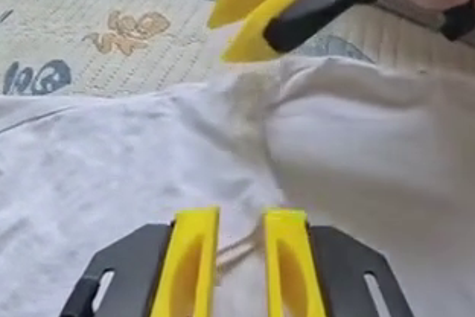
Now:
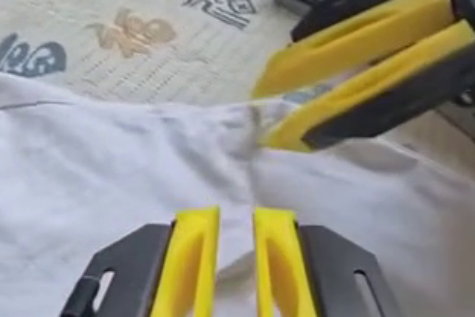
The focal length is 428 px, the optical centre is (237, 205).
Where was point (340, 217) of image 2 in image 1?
[369, 152]
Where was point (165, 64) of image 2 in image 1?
[166, 53]
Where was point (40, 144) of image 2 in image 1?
[60, 151]
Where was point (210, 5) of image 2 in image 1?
out of view
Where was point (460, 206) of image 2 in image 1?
out of view
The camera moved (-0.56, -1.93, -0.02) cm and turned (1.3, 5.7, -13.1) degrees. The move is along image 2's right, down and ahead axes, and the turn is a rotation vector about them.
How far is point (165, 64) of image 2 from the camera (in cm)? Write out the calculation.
Same point in image 1: (166, 53)
Lens distortion: too large to triangulate
Depth: about 34.5 cm
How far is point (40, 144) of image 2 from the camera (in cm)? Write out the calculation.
Same point in image 1: (60, 151)
Lens distortion: too large to triangulate
Depth: about 26.2 cm
